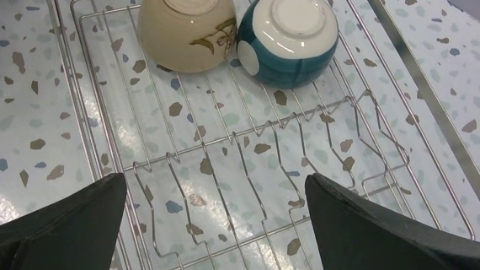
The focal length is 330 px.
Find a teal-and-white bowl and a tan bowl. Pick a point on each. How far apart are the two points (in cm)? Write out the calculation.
Teal-and-white bowl: pixel (288, 35), depth: about 33.3 cm
Tan bowl: pixel (187, 18), depth: about 32.8 cm
Difference across the image: about 10.2 cm
Depth difference = 33.3 - 32.8 = 0.5 cm
Straight-line distance = sqrt(difference across the image^2 + depth difference^2) = sqrt(10.2^2 + 0.5^2) = 10.2 cm
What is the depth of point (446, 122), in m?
0.30
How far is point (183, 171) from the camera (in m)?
0.37
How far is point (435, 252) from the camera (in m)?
0.06
